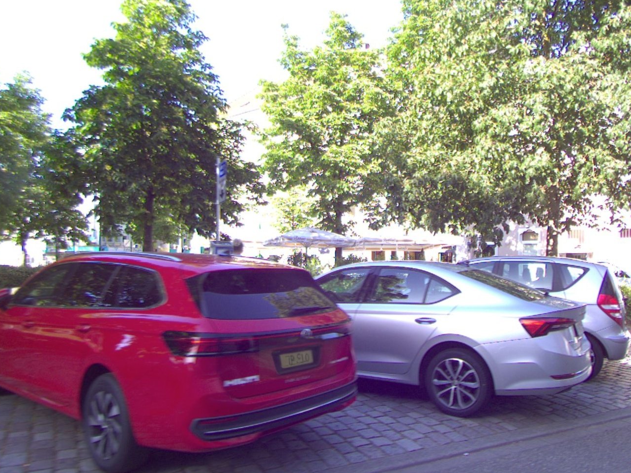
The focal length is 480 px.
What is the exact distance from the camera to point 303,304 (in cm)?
351

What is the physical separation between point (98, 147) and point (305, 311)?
10860 millimetres

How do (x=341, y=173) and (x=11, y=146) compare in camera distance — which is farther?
(x=11, y=146)

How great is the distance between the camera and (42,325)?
3.92 meters

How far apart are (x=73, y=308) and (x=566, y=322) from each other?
169 inches

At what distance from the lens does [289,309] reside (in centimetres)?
334

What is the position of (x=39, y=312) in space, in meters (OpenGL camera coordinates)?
(-2.28, -0.60, -4.07)

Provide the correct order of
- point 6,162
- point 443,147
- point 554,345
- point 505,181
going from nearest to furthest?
point 554,345, point 505,181, point 443,147, point 6,162

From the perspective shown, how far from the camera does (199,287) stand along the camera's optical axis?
3.14 m

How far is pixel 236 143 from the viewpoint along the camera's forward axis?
14.6 metres

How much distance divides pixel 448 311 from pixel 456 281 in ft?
1.08

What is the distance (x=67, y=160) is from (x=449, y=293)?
487 inches

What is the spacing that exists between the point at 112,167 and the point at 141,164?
69cm

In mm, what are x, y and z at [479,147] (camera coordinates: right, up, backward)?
(3186, 1664, -9356)

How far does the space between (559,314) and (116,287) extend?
3.85 meters

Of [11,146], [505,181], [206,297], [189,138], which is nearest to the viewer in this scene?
[206,297]

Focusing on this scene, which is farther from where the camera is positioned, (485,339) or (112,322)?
(485,339)

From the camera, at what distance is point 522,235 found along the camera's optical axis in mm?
33349

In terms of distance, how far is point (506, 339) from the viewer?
4296mm

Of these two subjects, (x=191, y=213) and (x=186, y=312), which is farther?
(x=191, y=213)

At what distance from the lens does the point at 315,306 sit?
3559 millimetres

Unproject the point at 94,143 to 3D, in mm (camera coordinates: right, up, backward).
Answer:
(-5495, 2223, -12397)

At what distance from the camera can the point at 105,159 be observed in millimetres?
12197
